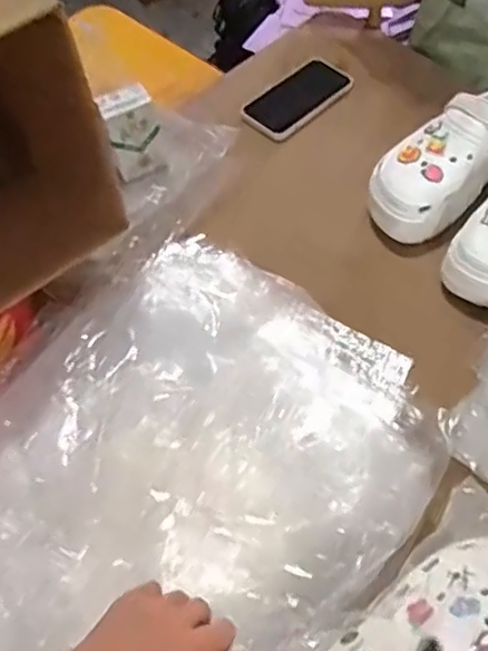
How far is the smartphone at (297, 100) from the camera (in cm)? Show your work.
Opposite edges: (256, 130), (337, 67)
Real span across the line of sight ≈ 14.2 cm
Span in pixels = √((337 − 256)² + (130 − 67)²) = 103 px
Focal length ≈ 680 px
Distance from the camera = focal length × real span / span in pixels = 680 × 14.2 / 103 = 93.7 cm
